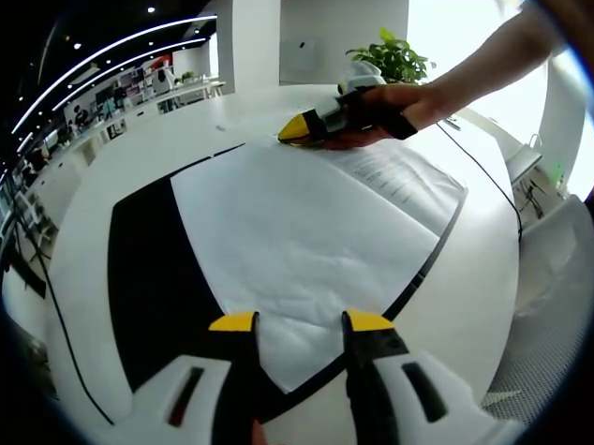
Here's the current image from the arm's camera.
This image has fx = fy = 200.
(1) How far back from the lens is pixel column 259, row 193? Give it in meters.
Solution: around 0.208m
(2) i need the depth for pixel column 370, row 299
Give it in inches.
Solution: around 5.0in
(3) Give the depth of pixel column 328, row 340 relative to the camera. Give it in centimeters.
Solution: around 10.9cm
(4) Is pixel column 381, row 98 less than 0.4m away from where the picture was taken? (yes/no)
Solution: yes
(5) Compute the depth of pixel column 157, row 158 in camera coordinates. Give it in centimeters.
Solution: around 30.0cm
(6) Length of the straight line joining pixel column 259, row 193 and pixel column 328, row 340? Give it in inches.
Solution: around 6.2in
